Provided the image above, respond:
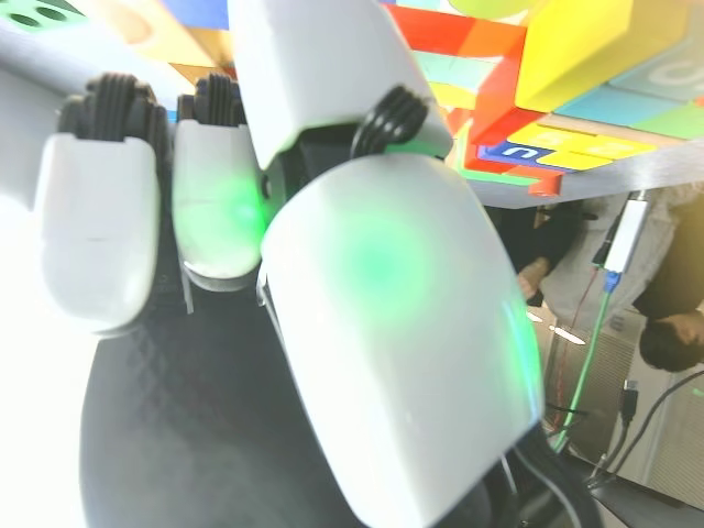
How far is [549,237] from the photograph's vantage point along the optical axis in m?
1.12

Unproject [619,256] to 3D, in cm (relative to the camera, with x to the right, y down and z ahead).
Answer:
(31.0, -3.1, 39.8)

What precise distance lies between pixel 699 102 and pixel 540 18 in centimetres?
5.8

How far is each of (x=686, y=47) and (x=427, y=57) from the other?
107 mm

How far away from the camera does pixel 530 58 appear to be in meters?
0.12

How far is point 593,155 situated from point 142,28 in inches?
7.90

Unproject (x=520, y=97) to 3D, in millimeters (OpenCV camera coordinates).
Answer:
(62, -70, 128)

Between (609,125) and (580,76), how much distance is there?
0.151 ft

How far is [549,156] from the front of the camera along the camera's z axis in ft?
0.61

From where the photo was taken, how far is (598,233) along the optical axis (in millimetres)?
1025

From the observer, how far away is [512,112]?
0.456ft

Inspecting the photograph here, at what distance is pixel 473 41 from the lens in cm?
14.2

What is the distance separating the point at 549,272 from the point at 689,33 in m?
1.15

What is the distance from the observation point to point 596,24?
8.5cm

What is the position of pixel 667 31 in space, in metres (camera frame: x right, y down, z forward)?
(0.072, -0.058, 0.074)

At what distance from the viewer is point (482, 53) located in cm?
15.0

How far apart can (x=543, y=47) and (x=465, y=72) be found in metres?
0.06

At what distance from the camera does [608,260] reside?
0.40 metres
